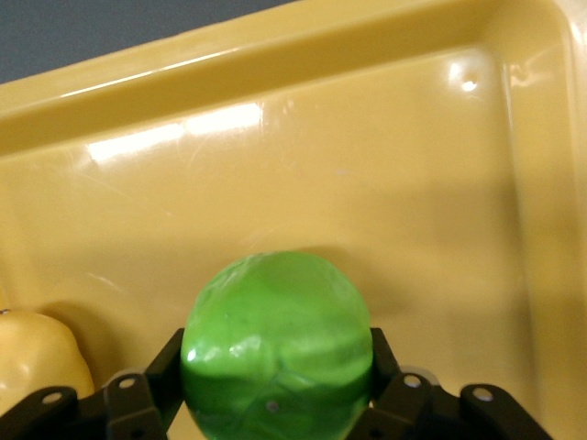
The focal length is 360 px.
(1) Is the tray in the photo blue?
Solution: No, the tray is yellow.
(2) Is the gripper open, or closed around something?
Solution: Closed around something
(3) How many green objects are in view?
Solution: There is one green object in view.
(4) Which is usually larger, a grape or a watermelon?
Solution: A watermelon
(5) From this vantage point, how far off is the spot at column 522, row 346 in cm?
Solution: About 17.1 cm from the camera.
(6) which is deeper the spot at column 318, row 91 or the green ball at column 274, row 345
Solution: The spot at column 318, row 91 lies farther out.
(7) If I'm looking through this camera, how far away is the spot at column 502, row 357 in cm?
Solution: It's 17.2 cm away.
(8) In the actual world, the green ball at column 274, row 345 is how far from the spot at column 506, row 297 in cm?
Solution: Looks like 12.0 cm.
